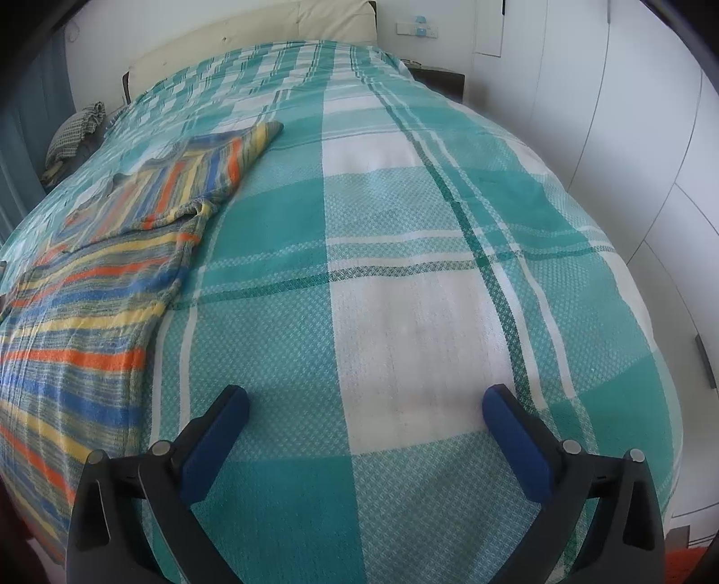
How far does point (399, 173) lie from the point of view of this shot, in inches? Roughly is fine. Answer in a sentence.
The range from the camera to point (399, 173) is 7 inches.
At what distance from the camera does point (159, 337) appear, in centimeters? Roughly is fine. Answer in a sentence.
Seen from the camera, point (159, 337) lies at a depth of 11 centimeters.
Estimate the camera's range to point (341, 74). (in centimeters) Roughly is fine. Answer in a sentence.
The depth of point (341, 74) is 65 centimeters.
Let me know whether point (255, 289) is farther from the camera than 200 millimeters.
no
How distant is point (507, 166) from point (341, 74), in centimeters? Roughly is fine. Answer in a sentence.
The real-world distance between point (341, 74) and point (507, 166) is approximately 79 centimeters.
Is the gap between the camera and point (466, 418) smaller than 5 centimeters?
no
